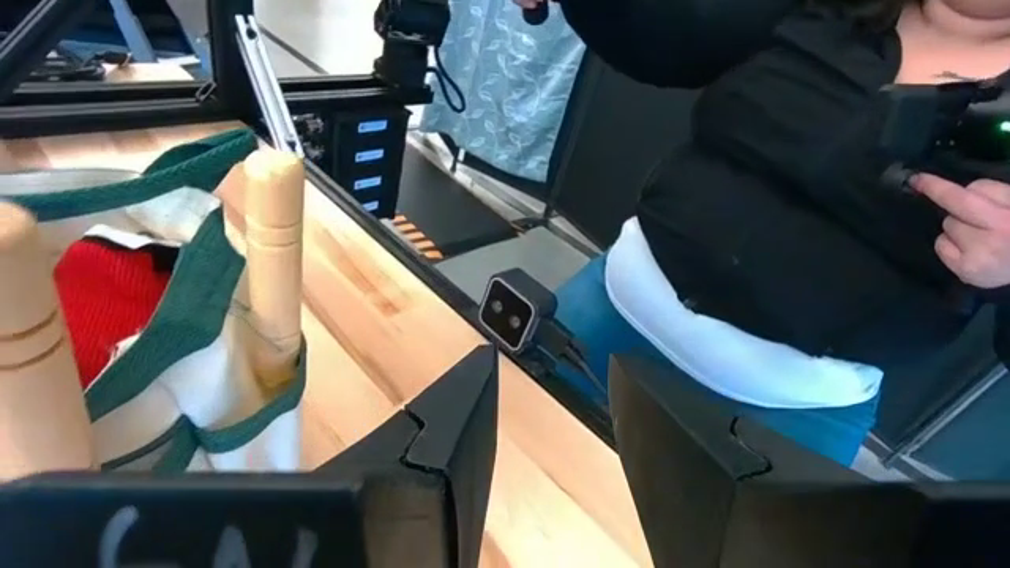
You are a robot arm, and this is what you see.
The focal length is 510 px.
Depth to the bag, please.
~16.5 centimetres
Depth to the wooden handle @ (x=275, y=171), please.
~15.4 centimetres
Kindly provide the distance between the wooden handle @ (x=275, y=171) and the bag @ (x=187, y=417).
~8.6 centimetres
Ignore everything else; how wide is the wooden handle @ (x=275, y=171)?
~1.8 centimetres
